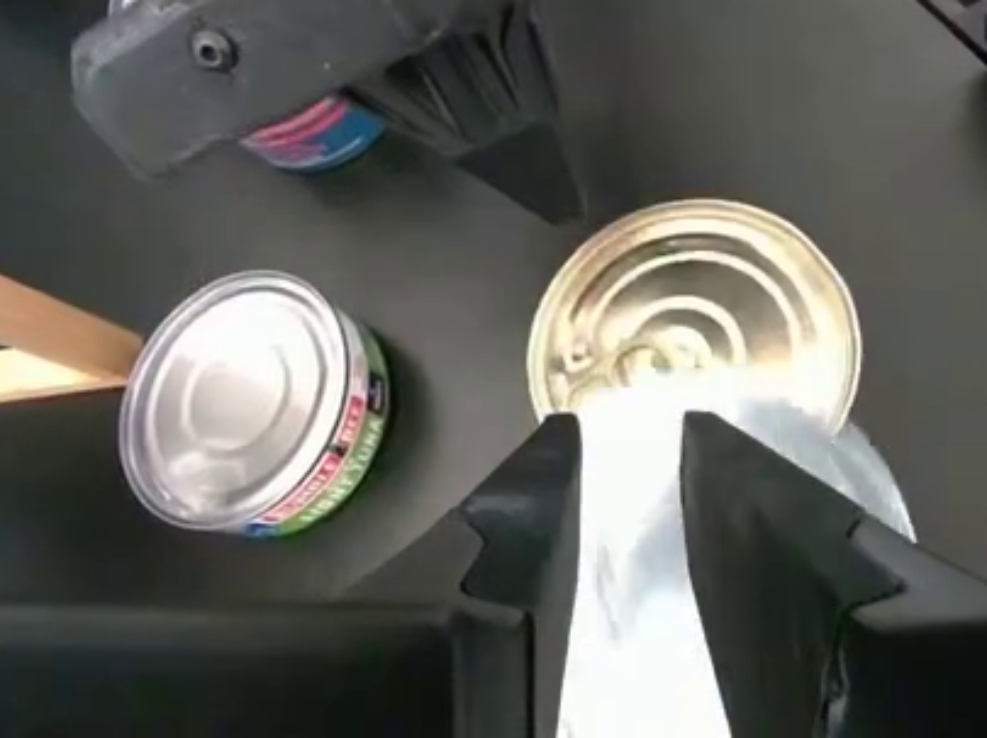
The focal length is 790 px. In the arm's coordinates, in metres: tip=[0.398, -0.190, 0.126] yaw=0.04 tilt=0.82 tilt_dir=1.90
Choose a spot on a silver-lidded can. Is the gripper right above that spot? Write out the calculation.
Silver-lidded can: at (695, 291)
Where the gripper would land: (740, 556)
Gap right in the image ≈ -0.002 m
Gap up in the image ≈ 0.065 m
Image right, in the arm's axes = (cos(yaw), sin(yaw)) = (cos(0.04), sin(0.04)) = (0.999, 0.040)
Image up, in the arm's axes = (-sin(yaw), cos(yaw)) = (-0.040, 0.999)
Move = gap right × image right + gap up × image up = -0.002 × (0.999, 0.040) + 0.065 × (-0.040, 0.999) = (-0.005, 0.065) m
Target = tip + move = (0.398, -0.190) + (-0.005, 0.065) = (0.393, -0.125) m
Distance to move = √((-0.005)² + 0.065²) = 0.065 m
Lined up (within 0.02 m)? 0.065 ≥ 0.02, so no
